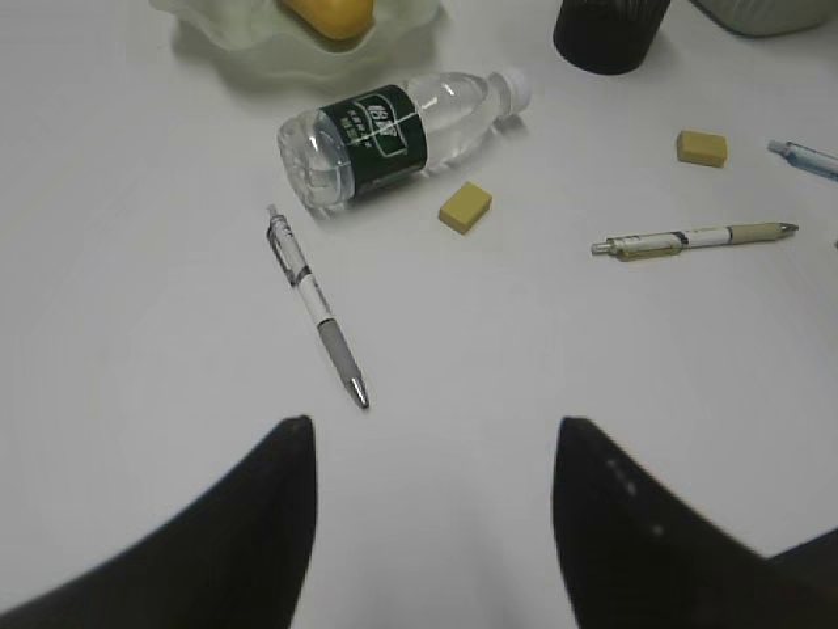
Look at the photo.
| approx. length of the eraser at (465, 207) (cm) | 3.4 |
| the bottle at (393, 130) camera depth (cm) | 39.5 |
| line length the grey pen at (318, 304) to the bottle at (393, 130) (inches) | 4.6 |
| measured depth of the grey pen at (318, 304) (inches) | 14.7 |
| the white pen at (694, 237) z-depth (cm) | 42.3 |
